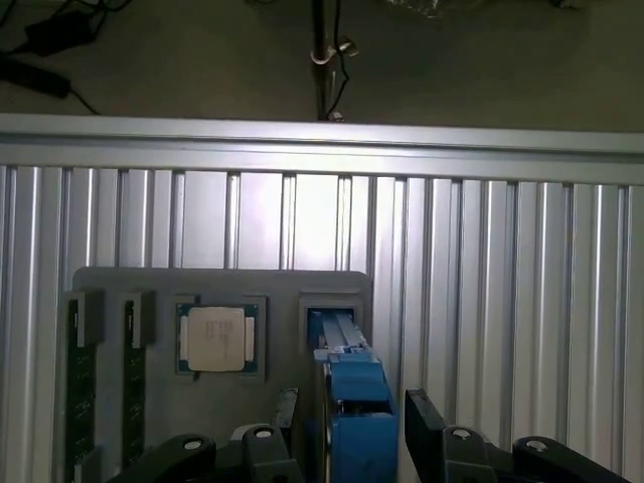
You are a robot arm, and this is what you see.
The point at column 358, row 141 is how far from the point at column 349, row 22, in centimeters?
100.1cm
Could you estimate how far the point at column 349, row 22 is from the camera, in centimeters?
111.1cm
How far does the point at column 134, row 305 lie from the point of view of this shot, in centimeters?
24.7cm
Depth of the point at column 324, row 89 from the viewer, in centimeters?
52.7cm
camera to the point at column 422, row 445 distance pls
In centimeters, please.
10.9cm
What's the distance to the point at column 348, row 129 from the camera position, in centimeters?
28.1cm
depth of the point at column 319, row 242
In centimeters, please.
27.9cm
